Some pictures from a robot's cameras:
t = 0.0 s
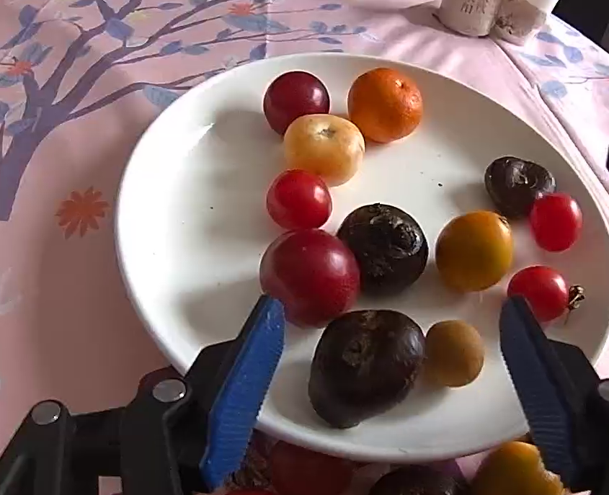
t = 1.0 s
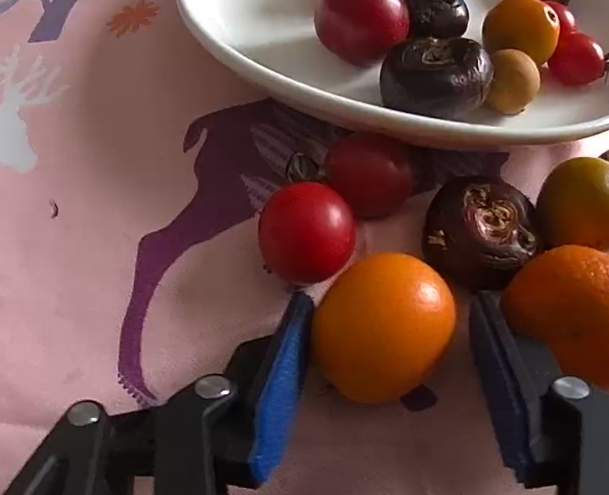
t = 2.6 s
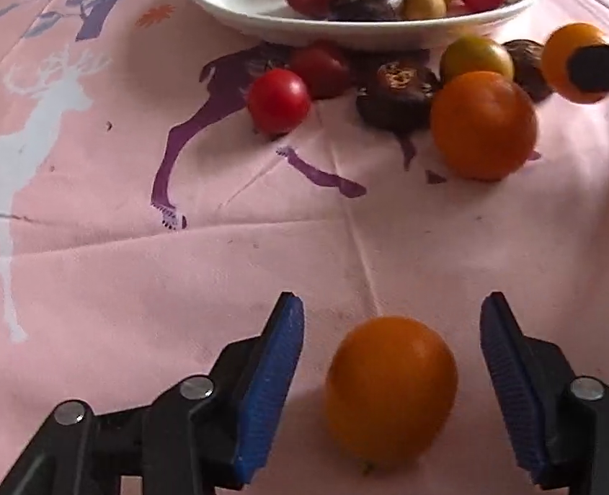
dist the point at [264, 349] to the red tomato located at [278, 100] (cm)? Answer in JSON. {"estimate_cm": 12.7}
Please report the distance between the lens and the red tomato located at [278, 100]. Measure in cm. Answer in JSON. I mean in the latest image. {"estimate_cm": 19.0}
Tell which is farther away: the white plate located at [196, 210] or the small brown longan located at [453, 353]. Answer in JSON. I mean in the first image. {"estimate": "white plate"}
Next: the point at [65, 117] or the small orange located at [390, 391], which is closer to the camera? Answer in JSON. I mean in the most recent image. {"estimate": "small orange located at [390, 391]"}
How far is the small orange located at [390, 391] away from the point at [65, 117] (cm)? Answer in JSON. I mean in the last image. {"estimate_cm": 24.3}
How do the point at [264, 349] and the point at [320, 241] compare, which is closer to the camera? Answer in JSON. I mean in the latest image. {"estimate": "point at [264, 349]"}
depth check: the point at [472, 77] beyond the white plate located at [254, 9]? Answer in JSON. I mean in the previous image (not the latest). {"estimate": false}
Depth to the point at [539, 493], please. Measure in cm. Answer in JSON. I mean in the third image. {"estimate_cm": 10.3}
